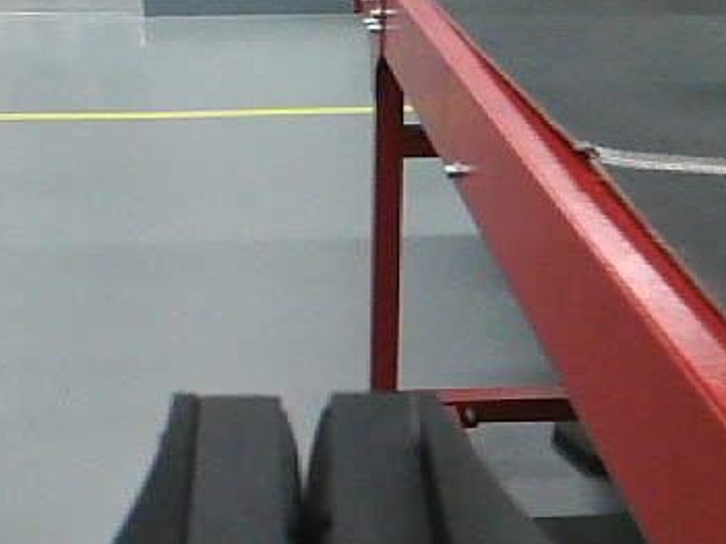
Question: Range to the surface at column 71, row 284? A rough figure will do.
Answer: approximately 216 cm

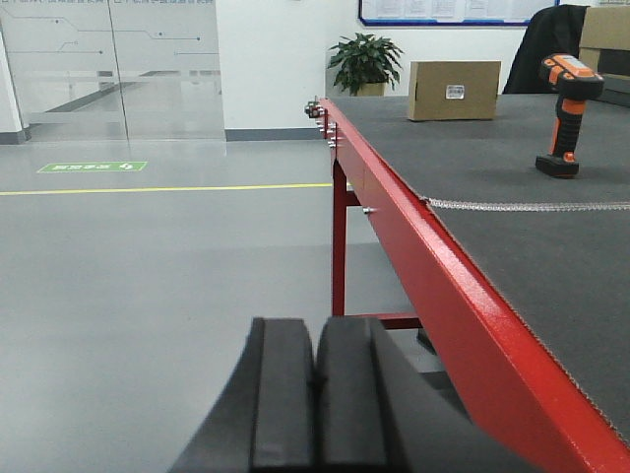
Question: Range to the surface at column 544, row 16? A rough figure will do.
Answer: approximately 220 cm

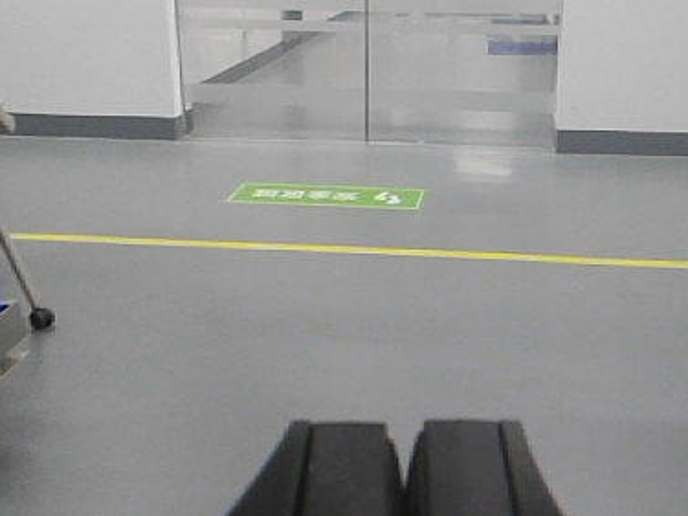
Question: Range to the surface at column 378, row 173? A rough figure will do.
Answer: approximately 379 cm

